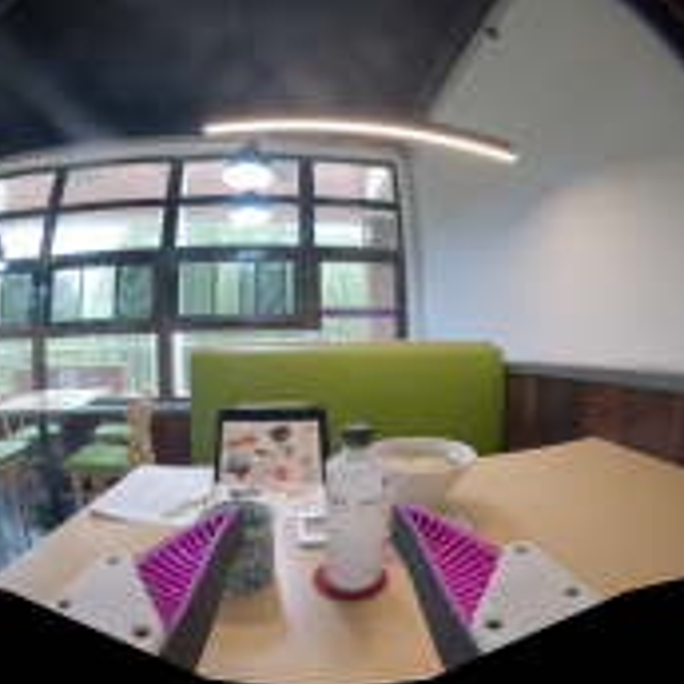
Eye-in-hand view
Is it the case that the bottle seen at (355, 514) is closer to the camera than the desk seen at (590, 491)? Yes
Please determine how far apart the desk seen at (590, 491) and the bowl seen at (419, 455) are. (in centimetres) About 39.3 centimetres, straight-line.
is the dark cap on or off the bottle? On
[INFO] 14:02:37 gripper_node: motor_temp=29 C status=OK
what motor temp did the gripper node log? 29 C
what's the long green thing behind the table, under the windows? It's the padded back of a booth seat.
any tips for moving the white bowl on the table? Keep it level and move it slowly, since there looks to be food in it.
